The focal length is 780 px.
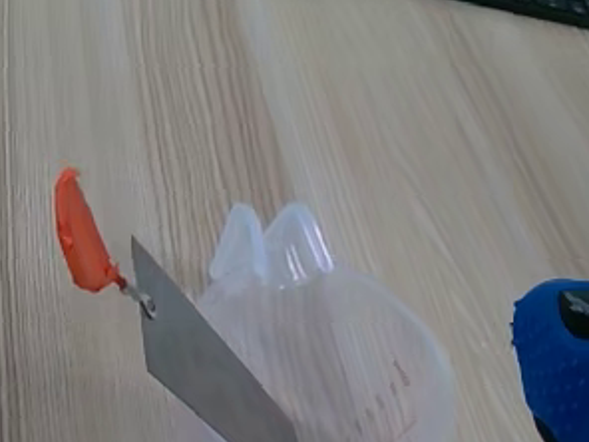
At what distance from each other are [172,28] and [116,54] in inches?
1.93

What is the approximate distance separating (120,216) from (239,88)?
13.2cm

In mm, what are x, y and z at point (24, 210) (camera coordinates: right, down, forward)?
(-126, -5, 362)

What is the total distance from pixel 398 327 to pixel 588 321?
0.603 ft

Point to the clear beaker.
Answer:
(317, 413)

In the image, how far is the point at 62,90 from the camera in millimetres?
423

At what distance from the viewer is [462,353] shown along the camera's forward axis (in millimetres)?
395

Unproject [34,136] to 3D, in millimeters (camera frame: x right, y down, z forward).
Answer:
(-131, -42, 394)

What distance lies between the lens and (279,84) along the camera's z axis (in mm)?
490

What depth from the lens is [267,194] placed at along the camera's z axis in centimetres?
42.4

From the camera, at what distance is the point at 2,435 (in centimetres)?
28.7

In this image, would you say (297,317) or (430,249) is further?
(430,249)

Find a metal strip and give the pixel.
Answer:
(219, 391)

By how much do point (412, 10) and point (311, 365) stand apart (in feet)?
1.198

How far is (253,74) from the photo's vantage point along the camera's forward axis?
1.599ft

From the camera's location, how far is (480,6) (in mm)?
649

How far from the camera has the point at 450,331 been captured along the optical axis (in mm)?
402

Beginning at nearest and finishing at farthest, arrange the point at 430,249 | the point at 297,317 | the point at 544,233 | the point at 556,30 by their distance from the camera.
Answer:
the point at 297,317 → the point at 430,249 → the point at 544,233 → the point at 556,30
